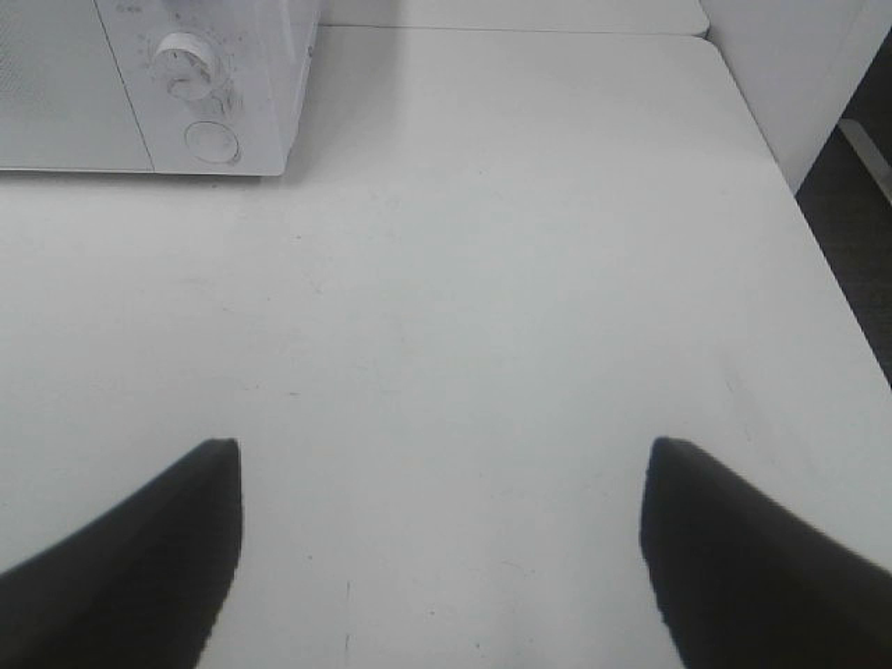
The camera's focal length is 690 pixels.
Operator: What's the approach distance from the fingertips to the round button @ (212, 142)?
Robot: The axial distance from the jaws to the round button @ (212, 142) is 0.399 m.
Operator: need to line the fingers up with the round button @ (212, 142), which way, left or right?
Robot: In this image, the round button @ (212, 142) sits on the gripper's left.
